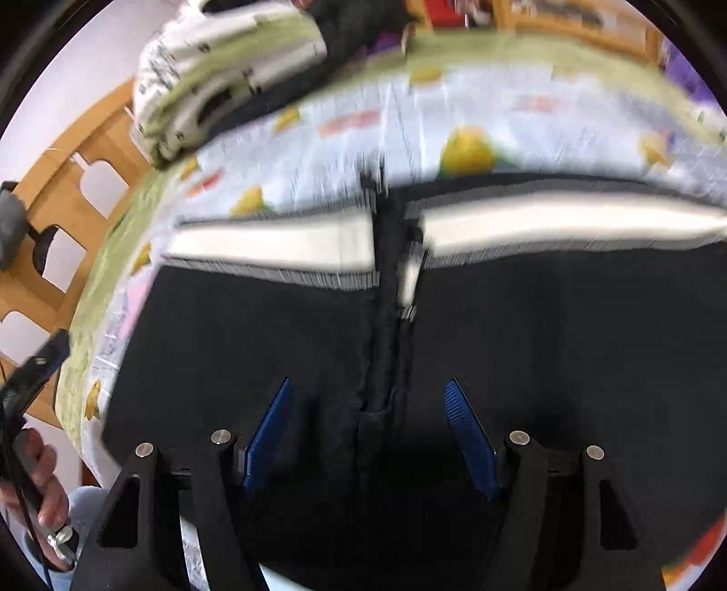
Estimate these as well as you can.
Prompt: What's the range from the camera to the pants at (273, 346)?
Response: 15.7 centimetres

Prompt: Can you measure the pants at (273, 346) to the surface at (182, 179)?
Response: 52.4 centimetres

Prompt: Is the surface at (451, 343) or the surface at (196, 361) the nearer one?
Response: The surface at (451, 343)

Prompt: is the surface at (182, 179) more distant from the lens than the surface at (273, 435)
(Y/N)
Response: Y

Prompt: Along the viewing direction, how far away is the surface at (531, 396)?
Response: 11.0 centimetres

